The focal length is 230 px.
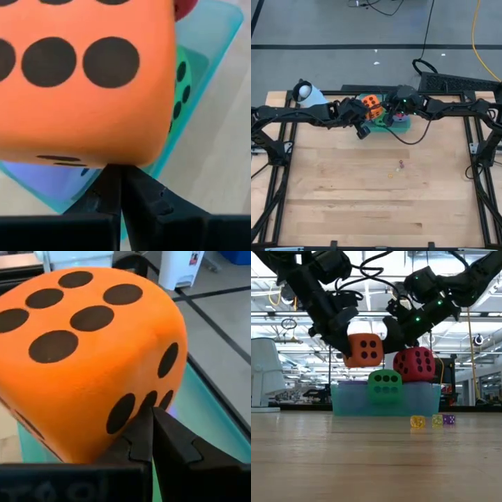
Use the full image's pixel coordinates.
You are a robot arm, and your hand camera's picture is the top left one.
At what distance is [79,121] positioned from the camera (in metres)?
0.077

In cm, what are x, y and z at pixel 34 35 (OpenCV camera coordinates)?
(-3.2, -3.2, 7.7)

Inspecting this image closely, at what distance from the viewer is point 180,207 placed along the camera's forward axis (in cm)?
6.3

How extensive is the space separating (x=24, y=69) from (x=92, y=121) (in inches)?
1.18

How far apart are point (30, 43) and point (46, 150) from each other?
3.9 centimetres

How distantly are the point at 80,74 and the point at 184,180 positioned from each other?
19.0 centimetres

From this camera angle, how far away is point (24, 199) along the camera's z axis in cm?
23.6

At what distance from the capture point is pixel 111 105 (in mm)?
78

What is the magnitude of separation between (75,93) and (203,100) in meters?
0.220

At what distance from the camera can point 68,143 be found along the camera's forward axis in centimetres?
7.9

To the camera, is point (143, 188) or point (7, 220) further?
point (143, 188)

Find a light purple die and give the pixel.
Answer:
(56, 177)

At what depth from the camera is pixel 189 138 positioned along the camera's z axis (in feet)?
0.831

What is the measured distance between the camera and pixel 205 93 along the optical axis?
0.274 m

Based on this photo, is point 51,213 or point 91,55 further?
point 51,213

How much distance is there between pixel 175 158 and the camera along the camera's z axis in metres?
0.246

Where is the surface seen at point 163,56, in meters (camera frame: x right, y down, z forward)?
(0.013, -0.025, 0.084)

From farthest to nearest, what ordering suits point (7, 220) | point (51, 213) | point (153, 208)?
1. point (51, 213)
2. point (153, 208)
3. point (7, 220)
